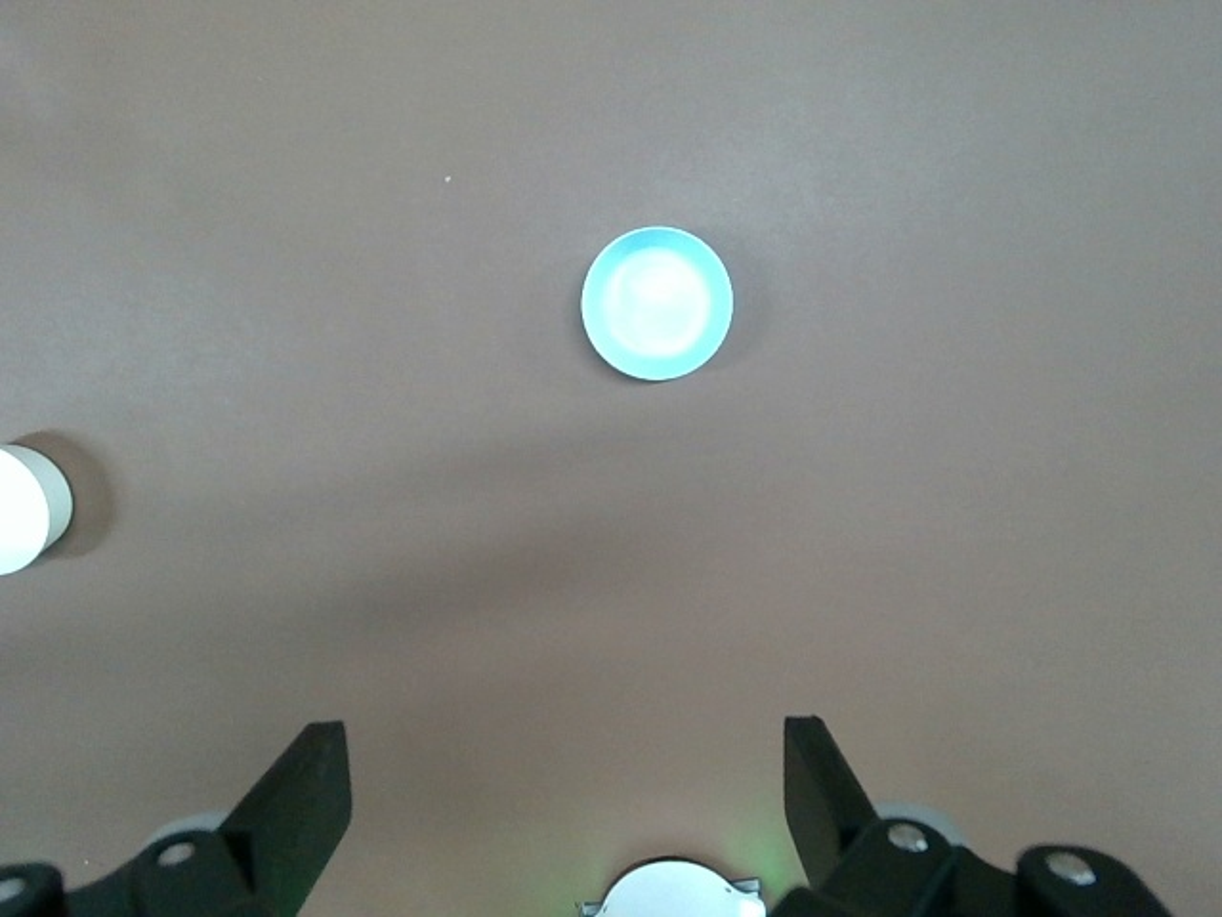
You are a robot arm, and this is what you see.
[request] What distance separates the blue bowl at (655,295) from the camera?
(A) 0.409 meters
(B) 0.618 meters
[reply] B
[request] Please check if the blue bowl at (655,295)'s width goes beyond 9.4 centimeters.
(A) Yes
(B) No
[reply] A
